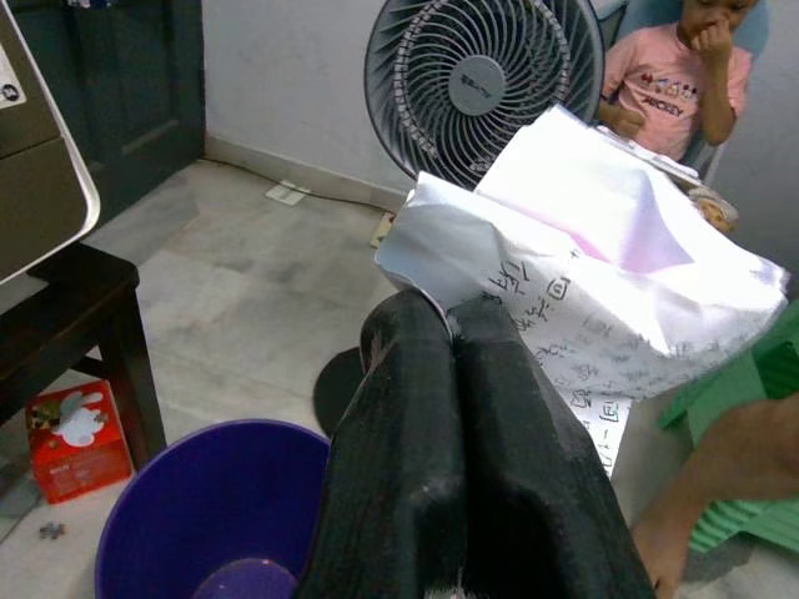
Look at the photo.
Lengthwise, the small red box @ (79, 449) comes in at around 15.7 cm.
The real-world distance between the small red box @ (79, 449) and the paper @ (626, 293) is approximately 84.4 cm.
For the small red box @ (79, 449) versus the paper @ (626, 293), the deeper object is the small red box.
